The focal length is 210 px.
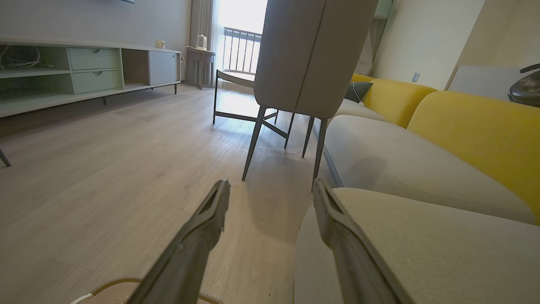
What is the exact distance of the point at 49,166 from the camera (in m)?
0.938

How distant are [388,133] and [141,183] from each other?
1.261 meters

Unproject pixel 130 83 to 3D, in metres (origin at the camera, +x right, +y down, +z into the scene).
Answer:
(-1.333, -0.640, 1.956)

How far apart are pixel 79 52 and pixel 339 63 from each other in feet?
5.494

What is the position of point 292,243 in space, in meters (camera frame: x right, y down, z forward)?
(0.085, 0.345, 0.767)

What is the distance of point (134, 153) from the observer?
1.176 metres

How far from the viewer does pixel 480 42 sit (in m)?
1.621

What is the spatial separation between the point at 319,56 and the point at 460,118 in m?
0.971

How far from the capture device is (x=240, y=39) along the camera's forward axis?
3.560m

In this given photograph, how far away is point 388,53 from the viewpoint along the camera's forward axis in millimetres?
2988

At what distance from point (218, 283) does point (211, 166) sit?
0.685 metres

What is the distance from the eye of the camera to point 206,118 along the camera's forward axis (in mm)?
1957

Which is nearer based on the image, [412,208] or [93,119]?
[412,208]

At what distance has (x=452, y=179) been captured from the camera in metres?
0.688

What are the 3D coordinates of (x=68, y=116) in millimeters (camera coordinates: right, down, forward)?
(-1494, -250, 1492)

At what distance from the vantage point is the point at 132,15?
2.206m

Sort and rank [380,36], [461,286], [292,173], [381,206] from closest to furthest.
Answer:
1. [461,286]
2. [381,206]
3. [292,173]
4. [380,36]

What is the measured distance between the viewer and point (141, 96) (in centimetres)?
231.6

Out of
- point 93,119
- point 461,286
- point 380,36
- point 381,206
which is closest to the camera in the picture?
point 461,286

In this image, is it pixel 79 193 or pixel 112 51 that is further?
pixel 112 51

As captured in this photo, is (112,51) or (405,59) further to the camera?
(405,59)

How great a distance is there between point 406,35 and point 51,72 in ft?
11.715

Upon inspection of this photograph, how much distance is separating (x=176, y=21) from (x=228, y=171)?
2.944m
